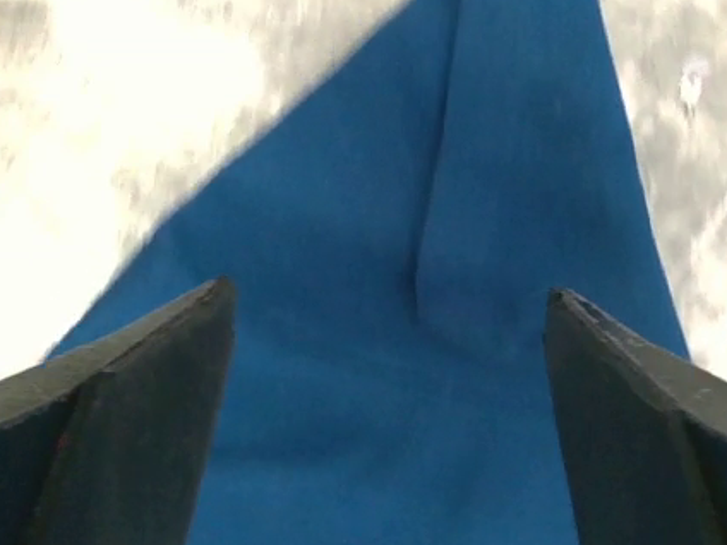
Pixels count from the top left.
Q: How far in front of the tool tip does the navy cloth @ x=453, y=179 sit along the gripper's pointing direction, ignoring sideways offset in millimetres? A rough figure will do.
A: 68 mm.
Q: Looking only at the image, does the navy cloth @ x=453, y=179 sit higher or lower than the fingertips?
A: Higher.
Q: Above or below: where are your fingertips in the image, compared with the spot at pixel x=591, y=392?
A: Above.
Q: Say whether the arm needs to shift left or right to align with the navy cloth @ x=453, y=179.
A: Right.
